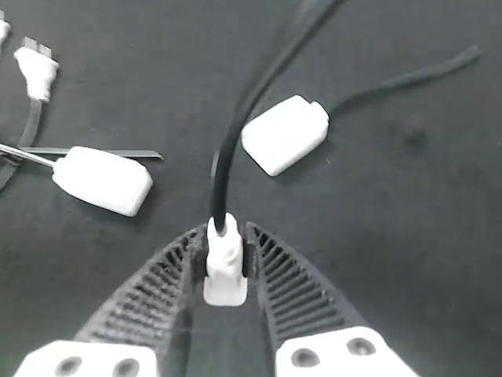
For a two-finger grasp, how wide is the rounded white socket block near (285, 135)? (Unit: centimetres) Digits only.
3.7
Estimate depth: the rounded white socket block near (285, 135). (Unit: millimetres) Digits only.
221
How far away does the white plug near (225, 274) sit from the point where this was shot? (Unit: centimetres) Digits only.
12.1
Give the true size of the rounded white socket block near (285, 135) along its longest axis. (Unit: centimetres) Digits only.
5.6
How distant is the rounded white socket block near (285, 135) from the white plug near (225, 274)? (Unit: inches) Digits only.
4.8
